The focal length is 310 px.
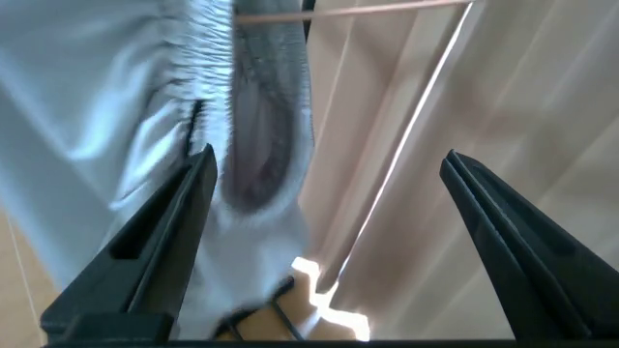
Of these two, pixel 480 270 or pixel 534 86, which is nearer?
pixel 534 86

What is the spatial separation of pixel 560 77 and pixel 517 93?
5.1 centimetres

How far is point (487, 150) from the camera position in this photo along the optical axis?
1.683 ft

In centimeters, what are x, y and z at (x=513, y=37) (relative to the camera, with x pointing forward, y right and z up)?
(42.1, 27.8, 18.5)

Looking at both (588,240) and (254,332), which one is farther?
(254,332)

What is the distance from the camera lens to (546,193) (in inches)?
18.99

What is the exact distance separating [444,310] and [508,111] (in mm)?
506

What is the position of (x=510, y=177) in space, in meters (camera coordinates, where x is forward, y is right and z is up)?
(0.509, 0.331, -0.006)

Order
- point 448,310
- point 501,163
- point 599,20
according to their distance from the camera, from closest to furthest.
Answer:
point 599,20
point 501,163
point 448,310

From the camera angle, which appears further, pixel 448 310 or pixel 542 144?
pixel 448 310

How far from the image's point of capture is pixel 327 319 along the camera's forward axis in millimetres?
977

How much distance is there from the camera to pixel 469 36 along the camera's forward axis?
17.94 inches

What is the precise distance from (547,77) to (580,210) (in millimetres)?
208

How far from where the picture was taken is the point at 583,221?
46.6 centimetres

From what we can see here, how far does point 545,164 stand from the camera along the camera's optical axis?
46.6 cm

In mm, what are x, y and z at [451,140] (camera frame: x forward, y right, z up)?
(548, 251, 58)

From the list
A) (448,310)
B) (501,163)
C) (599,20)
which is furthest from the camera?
(448,310)

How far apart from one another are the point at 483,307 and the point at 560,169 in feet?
1.189

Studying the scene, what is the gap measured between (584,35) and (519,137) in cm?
15.0

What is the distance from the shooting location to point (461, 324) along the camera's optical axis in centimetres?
72.8

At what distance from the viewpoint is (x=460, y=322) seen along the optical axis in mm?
728

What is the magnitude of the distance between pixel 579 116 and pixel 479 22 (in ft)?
0.605

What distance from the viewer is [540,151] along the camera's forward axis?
18.22 inches
